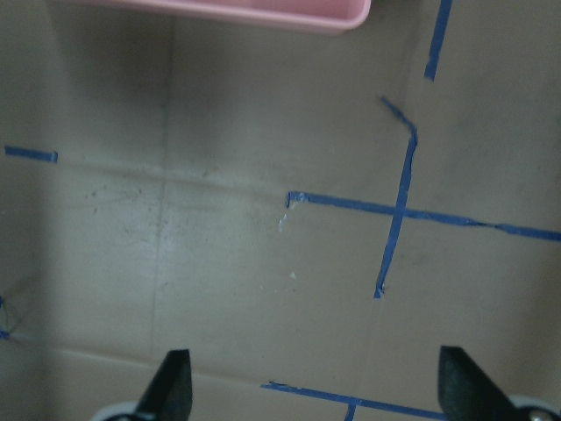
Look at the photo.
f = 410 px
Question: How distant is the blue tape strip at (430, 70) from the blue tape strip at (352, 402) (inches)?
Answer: Roughly 15.1 in

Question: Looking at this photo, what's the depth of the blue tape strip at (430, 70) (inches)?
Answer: Roughly 15.2 in

